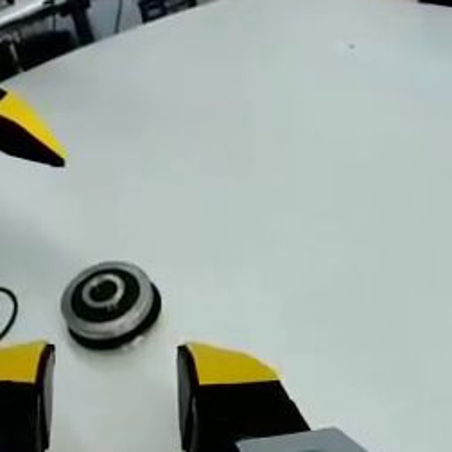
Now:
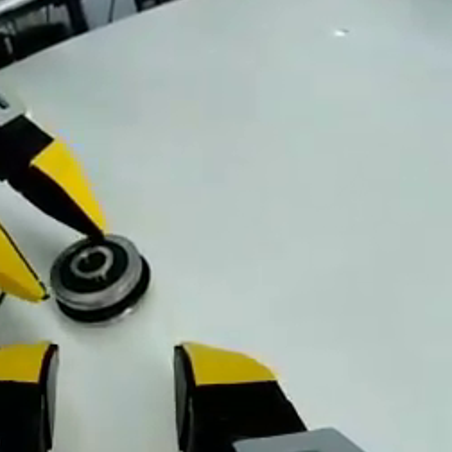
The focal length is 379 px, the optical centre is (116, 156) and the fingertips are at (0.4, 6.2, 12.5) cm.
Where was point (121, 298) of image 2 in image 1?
[133, 327]
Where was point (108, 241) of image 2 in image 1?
[119, 268]
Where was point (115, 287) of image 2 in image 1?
[127, 317]
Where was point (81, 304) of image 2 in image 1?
[92, 332]
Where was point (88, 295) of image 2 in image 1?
[100, 324]
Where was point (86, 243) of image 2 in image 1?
[97, 270]
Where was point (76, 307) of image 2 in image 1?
[87, 336]
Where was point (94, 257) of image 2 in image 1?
[105, 286]
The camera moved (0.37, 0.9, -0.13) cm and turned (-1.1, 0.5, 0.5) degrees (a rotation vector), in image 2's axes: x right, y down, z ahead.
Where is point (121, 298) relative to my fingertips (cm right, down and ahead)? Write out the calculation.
In image 1: (133, 327)
Lens distortion: too large to triangulate
Estimated depth ~ 14.9 cm
Right of the camera ~ 0.2 cm
Down from the camera ~ 5.9 cm
Offset = (right, down, depth) - fingertips = (0.2, 5.9, 14.9) - (0.4, 6.2, 12.5) = (-0.2, -0.3, 2.4) cm
Would the fingertips close on that exact spot? no
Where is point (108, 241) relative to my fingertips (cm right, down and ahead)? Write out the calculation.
In image 1: (119, 268)
Lens distortion: too large to triangulate
Estimated depth ~ 17.3 cm
Right of the camera = (x - centre x) * depth / focal length = (108 - 116) * 17.3 / 379 = -0.4 cm
Down from the camera = (y - centre y) * depth / focal length = (241 - 156) * 17.3 / 379 = 3.9 cm
Offset = (right, down, depth) - fingertips = (-0.4, 3.9, 17.3) - (0.4, 6.2, 12.5) = (-0.8, -2.3, 4.8) cm
Would the fingertips close on that exact spot? no
